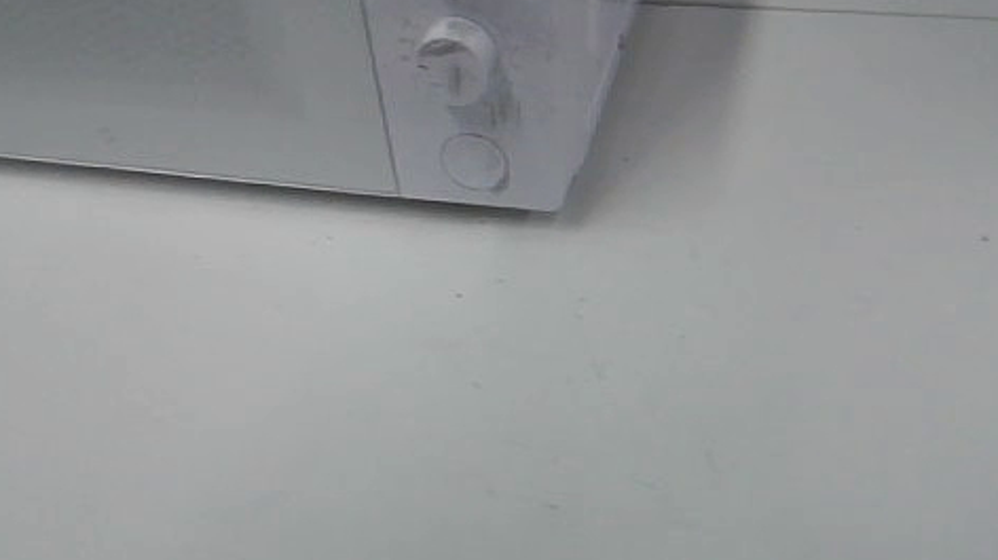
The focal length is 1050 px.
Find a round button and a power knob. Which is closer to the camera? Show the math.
Round button: at (470, 159), depth ≈ 54.9 cm
Power knob: at (457, 53), depth ≈ 48.4 cm
Comparison: 48.4 < 54.9
Closer: power knob
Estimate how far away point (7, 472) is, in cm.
50.4
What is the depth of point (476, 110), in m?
0.53
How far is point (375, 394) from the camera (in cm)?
51.5
